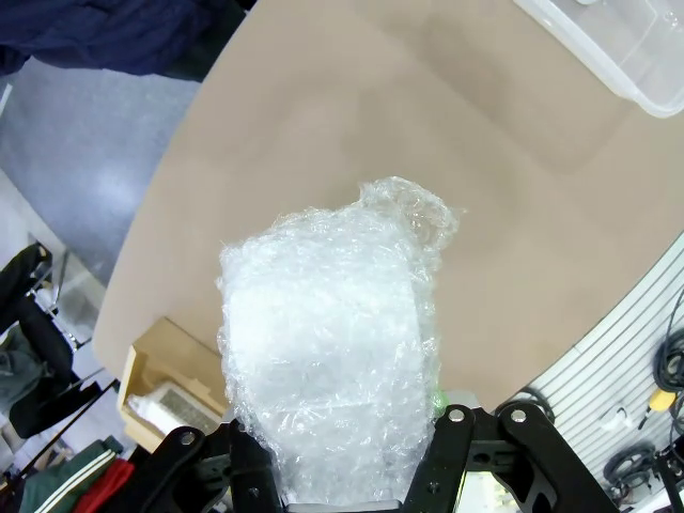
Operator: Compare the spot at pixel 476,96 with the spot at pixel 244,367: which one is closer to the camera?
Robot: the spot at pixel 244,367
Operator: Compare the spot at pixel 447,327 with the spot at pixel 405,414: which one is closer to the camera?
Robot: the spot at pixel 405,414
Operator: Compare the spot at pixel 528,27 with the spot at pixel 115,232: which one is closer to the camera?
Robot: the spot at pixel 528,27
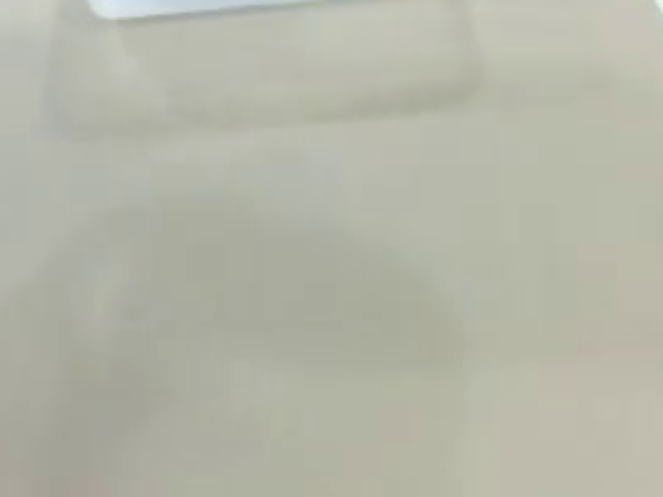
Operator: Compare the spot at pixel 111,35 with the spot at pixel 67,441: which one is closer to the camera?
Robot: the spot at pixel 67,441
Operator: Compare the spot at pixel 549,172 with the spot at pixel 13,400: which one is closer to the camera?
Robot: the spot at pixel 13,400
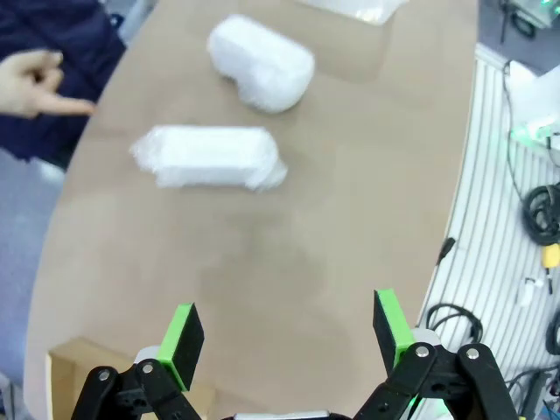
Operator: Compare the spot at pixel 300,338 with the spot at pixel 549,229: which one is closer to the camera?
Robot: the spot at pixel 300,338
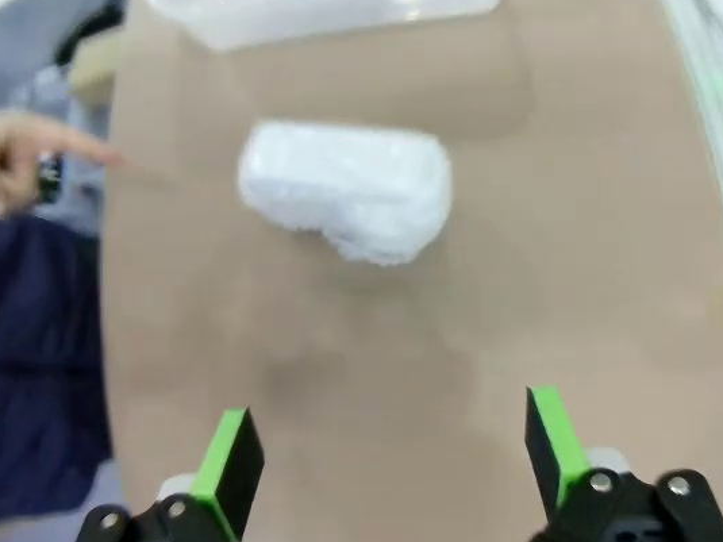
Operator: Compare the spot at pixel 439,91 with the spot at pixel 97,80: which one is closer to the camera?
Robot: the spot at pixel 439,91
